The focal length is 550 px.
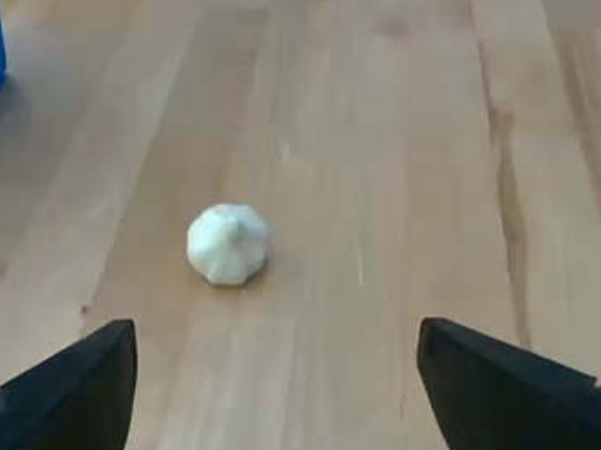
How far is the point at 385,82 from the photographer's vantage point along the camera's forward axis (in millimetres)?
350

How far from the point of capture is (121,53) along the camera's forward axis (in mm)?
357

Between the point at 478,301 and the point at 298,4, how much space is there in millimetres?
255

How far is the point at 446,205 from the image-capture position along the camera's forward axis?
289mm

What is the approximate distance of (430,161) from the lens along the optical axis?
0.309m

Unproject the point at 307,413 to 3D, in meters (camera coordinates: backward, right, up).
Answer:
(-0.215, 0.002, -0.074)

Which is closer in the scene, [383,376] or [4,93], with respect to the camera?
[383,376]

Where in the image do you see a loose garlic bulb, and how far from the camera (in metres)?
(226,242), 0.238 metres

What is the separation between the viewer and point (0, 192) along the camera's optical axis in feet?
0.903

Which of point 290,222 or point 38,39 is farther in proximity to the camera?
point 38,39

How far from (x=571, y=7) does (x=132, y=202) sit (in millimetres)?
333

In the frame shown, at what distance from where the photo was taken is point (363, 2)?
0.407 m

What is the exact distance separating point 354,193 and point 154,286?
0.113 metres

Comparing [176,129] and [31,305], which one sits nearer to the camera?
[31,305]

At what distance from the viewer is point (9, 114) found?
0.314 m

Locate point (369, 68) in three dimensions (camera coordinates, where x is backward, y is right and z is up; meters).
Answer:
(-0.358, 0.042, 0.098)

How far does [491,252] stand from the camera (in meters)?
0.272

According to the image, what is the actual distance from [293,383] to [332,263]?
0.208 feet
